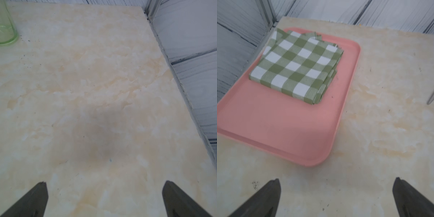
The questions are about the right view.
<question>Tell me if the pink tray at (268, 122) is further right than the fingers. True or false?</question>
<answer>false</answer>
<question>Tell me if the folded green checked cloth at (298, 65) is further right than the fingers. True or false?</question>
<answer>false</answer>
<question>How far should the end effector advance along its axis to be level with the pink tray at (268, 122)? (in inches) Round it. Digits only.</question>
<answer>5</answer>
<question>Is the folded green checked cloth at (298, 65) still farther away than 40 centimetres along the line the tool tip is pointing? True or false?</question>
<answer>false</answer>
